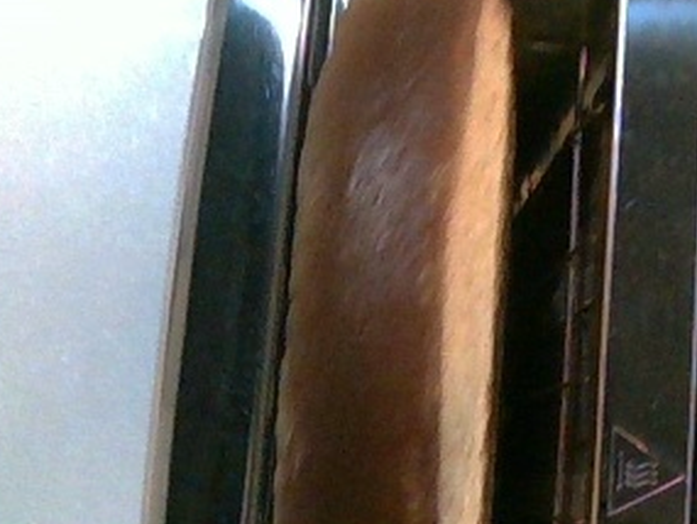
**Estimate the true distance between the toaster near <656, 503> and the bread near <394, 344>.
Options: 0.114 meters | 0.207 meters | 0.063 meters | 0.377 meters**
0.063 meters

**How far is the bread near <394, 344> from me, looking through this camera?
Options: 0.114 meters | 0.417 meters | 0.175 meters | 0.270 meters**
0.114 meters

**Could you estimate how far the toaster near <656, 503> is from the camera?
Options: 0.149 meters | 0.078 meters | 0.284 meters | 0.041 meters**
0.149 meters

